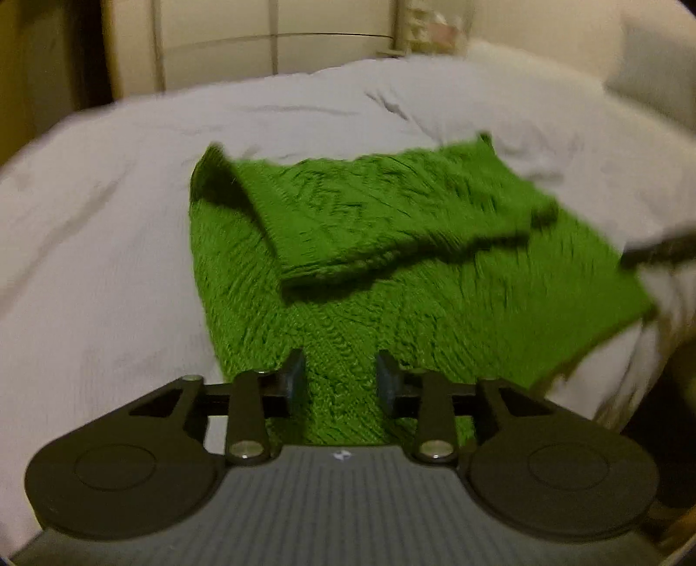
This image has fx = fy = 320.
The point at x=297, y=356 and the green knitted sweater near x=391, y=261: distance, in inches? Between the point at x=297, y=356 and the green knitted sweater near x=391, y=261, the distance is 4.1 inches.
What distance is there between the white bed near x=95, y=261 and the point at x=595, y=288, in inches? The segment joining the white bed near x=95, y=261 and the point at x=595, y=288 has a length of 17.3 inches.
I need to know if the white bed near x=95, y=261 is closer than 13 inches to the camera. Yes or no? Yes
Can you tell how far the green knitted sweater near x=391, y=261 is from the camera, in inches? In this image, the depth of the green knitted sweater near x=391, y=261 is roughly 8.0 inches.
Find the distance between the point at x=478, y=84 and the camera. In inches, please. Measured from the camera, the point at x=478, y=84 is 25.9 inches away.
